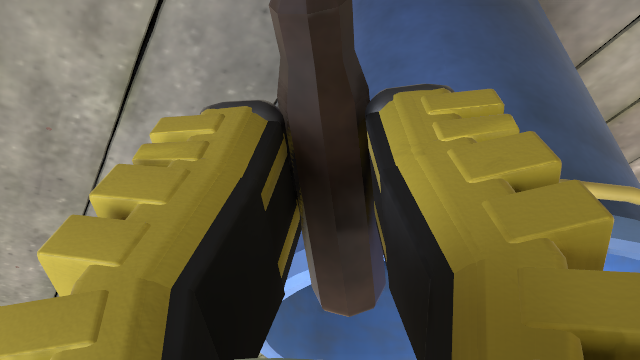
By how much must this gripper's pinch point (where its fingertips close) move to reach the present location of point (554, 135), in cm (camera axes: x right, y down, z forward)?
(12.1, -2.5, 19.3)

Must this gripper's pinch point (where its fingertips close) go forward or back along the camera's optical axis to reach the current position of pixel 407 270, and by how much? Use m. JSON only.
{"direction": "back", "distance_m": 0.027}

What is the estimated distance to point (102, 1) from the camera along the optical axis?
1.595 feet

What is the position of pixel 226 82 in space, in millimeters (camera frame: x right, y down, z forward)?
(-89, -93, 567)

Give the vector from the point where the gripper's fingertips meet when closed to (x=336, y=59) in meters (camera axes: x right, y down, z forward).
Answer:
(0.001, -0.023, -0.012)

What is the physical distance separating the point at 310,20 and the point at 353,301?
0.066 m

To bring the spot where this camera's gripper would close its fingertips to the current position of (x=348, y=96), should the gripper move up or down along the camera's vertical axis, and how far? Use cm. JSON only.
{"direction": "up", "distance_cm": 1.7}

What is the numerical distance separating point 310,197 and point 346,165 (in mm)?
11

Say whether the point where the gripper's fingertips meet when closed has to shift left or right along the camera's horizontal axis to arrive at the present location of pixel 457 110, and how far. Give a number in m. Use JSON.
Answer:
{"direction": "right", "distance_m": 0.022}

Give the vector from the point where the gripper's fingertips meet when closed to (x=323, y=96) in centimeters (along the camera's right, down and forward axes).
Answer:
(-0.2, -1.7, -1.0)

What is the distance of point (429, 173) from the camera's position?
9.1 cm

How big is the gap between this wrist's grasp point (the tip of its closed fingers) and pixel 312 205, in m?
0.007

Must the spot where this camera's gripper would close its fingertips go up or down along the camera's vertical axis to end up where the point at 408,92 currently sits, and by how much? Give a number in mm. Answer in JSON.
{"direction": "up", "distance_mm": 18}

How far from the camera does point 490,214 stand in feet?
0.267

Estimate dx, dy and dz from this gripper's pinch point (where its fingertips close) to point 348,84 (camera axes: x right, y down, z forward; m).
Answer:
(0.003, -0.019, -0.010)

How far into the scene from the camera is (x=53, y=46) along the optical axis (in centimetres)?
52.9

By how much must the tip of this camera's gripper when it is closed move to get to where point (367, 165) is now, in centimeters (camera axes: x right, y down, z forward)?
(0.7, -0.5, 0.2)

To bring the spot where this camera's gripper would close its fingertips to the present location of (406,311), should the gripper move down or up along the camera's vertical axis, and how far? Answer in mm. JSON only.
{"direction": "down", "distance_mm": 20}

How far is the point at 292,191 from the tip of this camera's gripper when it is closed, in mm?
9
